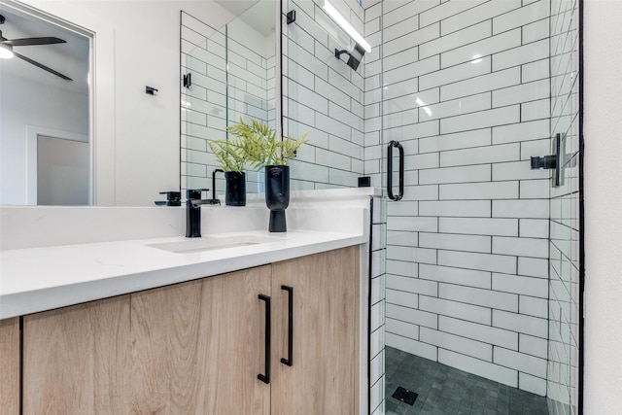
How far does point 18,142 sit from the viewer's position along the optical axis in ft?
2.44

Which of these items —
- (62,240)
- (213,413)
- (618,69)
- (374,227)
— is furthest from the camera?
(374,227)

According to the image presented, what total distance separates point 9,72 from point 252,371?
1.03 metres

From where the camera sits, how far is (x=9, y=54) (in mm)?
745

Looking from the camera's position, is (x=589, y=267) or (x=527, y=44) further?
(x=527, y=44)

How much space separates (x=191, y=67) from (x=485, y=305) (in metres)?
2.00

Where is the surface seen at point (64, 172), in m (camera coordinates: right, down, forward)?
(-0.75, -0.11, 0.83)

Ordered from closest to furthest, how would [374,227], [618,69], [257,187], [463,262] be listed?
[618,69] < [374,227] < [257,187] < [463,262]

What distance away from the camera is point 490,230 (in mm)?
1597

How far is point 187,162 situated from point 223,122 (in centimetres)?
29

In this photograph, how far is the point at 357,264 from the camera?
107 centimetres

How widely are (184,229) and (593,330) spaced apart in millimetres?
1204

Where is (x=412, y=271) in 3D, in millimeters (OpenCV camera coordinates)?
(698, 441, 1857)

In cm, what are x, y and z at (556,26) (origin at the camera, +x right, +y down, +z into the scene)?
(112, -83, 124)

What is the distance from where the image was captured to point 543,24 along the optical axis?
1436 mm

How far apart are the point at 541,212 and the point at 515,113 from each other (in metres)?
0.57

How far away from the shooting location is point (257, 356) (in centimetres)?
64

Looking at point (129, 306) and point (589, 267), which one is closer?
point (129, 306)

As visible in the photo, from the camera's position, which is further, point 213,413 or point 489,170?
point 489,170

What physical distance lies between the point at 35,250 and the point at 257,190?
2.83 ft

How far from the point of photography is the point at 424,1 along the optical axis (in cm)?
181

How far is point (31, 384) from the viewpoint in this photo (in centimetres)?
36

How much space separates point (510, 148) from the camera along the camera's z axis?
1538 millimetres
